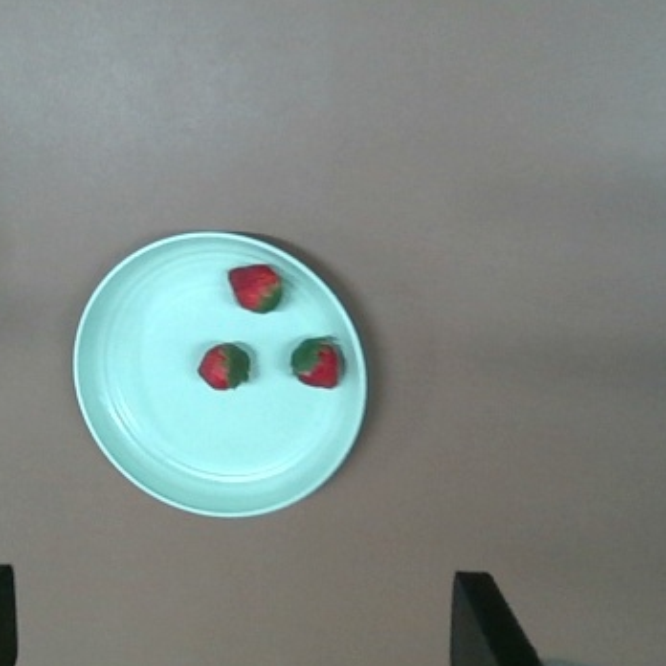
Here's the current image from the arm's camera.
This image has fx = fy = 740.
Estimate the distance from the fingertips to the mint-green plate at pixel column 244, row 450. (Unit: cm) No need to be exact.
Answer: 36 cm
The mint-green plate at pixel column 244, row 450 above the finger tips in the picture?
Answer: yes
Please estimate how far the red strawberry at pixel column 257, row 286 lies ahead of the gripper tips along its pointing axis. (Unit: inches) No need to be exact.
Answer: 12 in
